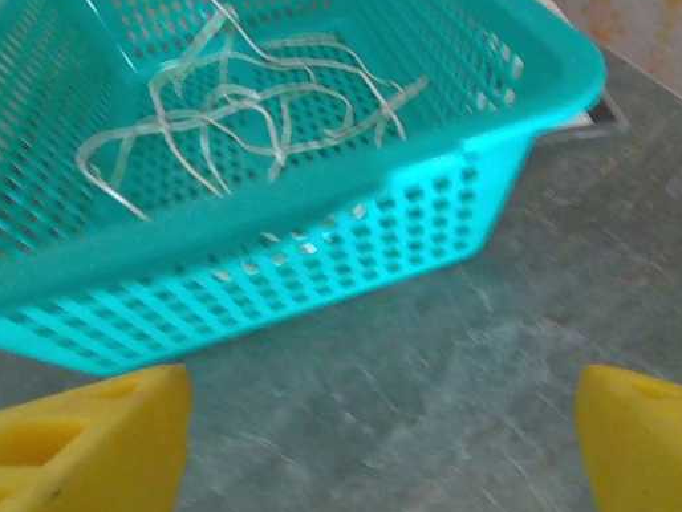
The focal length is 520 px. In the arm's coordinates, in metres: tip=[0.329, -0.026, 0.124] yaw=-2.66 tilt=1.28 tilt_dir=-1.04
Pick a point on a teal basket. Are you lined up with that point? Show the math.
Teal basket: pixel (68, 283)
Spot straight below the gripper: below the picture
Offset right in the picture ≈ -0.086 m
Offset up in the picture ≈ 0.040 m
Picture right, in the arm's axes = (cos(yaw), sin(yaw)) = (cos(-2.66), sin(-2.66)) = (-0.886, -0.463)
Picture up, in the arm's axes = (-sin(yaw), cos(yaw)) = (0.463, -0.886)
Move = offset right * picture right + offset up * picture up = -0.086 * (-0.886, -0.463) + 0.040 * (0.463, -0.886) = (0.095, 0.004) m
Target = tip + move = (0.329, -0.026) + (0.095, 0.004) = (0.424, -0.022) m
Length of the move = sqrt(0.095^2 + 0.004^2) = 0.095 m
Lined up (within 0.02 m)? 0.095 >= 0.02, so no
